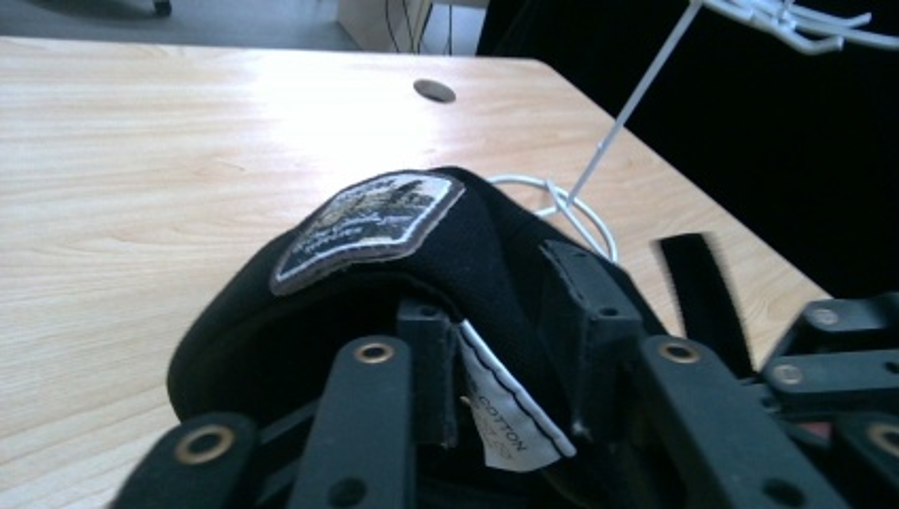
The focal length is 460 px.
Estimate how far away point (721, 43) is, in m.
0.926
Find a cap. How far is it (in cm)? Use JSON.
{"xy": [446, 264], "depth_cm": 9.1}
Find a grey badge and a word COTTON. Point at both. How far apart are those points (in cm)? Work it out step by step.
Grey badge: at (367, 225), depth ≈ 10.1 cm
Word COTTON: at (501, 423), depth ≈ 9.0 cm
Gap in the image plane ≈ 4.9 cm
Depth gap = 10.1 − 9.0 = 1.1 cm
Straight-line distance = √(gap in the image plane² + depth gap²) = √(4.9² + 1.1²) = 5.0 cm
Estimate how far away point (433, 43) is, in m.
1.708
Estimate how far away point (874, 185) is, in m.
0.805
